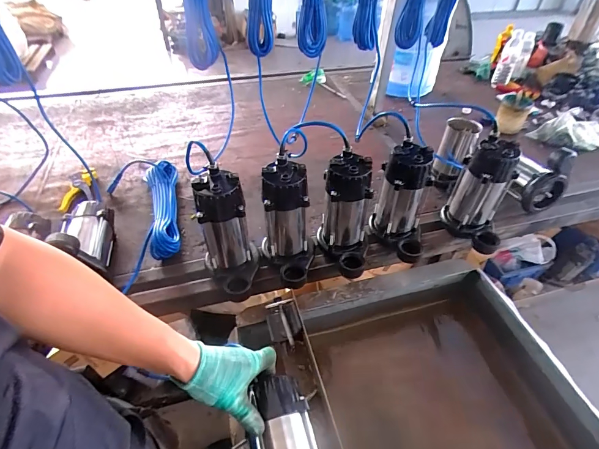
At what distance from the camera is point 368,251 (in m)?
0.81

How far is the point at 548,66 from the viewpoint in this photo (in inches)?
53.76

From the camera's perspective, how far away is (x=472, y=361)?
690 mm

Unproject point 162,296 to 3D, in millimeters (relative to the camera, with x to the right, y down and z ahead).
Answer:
(-290, 153, 735)

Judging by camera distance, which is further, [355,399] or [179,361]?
[355,399]

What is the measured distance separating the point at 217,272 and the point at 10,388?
1.576 feet

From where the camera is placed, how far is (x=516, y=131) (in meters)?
1.17

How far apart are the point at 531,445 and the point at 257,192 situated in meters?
0.79

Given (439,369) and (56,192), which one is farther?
(56,192)

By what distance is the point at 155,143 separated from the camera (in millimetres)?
1172

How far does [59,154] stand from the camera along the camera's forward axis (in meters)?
1.12

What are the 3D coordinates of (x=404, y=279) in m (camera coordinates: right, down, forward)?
(0.226, 0.120, 0.741)

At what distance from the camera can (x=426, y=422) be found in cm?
66.5

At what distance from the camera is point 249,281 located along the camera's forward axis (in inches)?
28.22

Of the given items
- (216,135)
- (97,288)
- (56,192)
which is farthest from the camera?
(216,135)

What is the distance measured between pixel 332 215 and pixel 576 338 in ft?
4.57

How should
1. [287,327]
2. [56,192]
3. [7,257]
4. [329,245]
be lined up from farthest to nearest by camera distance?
[56,192], [329,245], [287,327], [7,257]

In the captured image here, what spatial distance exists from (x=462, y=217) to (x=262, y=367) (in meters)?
0.60

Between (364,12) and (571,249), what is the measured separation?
140.6 centimetres

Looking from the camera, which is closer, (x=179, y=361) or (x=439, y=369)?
(x=179, y=361)

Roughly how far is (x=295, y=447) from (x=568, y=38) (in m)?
1.79

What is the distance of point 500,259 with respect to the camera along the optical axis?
5.268 ft

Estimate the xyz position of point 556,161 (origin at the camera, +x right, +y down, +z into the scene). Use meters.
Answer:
(0.604, -0.147, 0.803)
